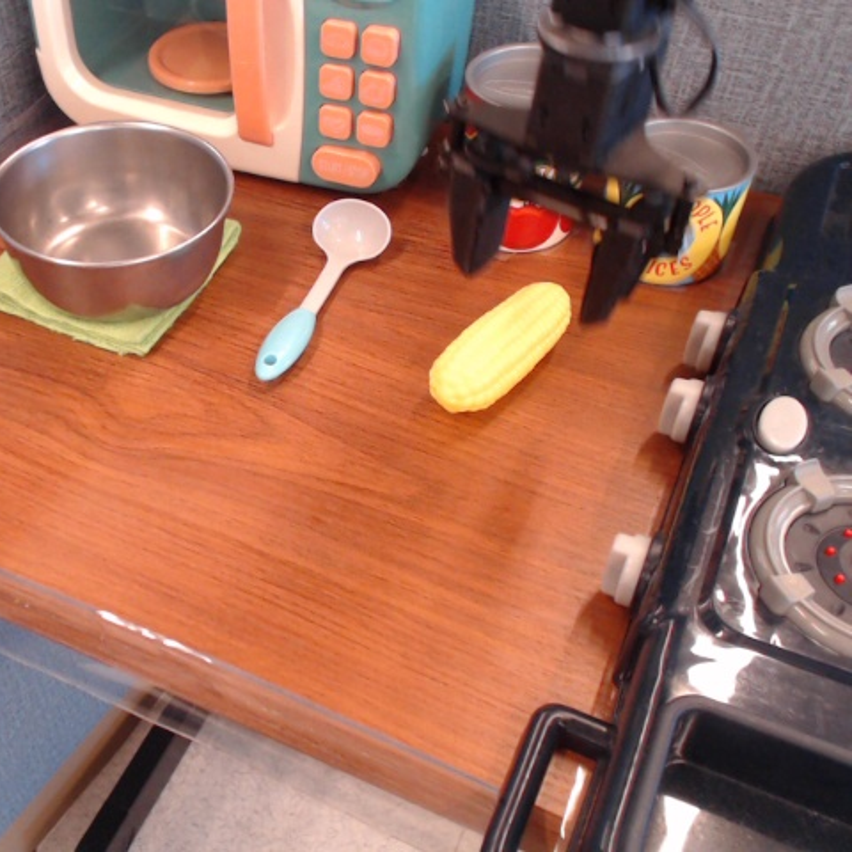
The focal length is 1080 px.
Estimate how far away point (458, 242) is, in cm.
43.9
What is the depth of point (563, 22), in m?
0.358
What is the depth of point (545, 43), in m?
0.360
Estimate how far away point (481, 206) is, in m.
0.423
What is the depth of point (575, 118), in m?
0.375
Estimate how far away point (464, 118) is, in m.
0.410
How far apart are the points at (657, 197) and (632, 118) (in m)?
0.031
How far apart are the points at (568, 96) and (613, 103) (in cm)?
1.5
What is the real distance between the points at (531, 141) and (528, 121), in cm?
1.8
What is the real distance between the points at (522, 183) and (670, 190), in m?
0.058
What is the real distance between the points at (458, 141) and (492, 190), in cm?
2.3
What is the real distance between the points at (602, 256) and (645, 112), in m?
0.057
